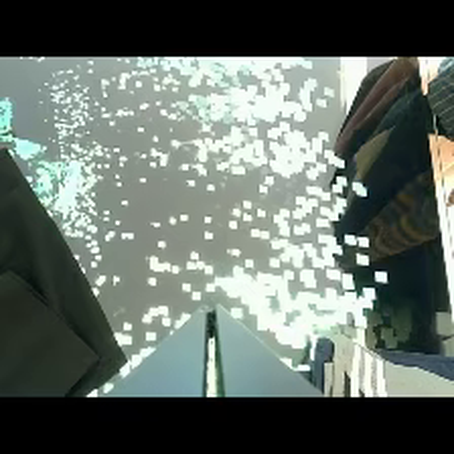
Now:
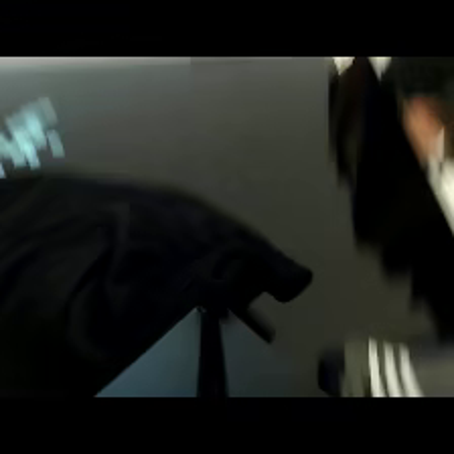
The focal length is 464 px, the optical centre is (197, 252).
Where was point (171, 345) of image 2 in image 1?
on the gripper
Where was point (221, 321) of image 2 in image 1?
on the gripper
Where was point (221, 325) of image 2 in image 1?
on the gripper
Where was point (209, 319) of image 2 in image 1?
on the gripper
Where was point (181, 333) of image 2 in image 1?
on the gripper
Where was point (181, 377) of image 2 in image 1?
on the gripper
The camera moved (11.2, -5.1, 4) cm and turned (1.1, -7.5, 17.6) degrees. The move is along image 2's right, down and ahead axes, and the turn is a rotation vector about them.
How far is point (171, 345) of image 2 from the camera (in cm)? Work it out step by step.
In image 1: it moves with the camera, so can't triangulate
Depth by eye ≈ 12.8 cm
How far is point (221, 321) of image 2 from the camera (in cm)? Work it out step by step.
In image 1: it moves with the camera, so can't triangulate
Depth by eye ≈ 14.9 cm
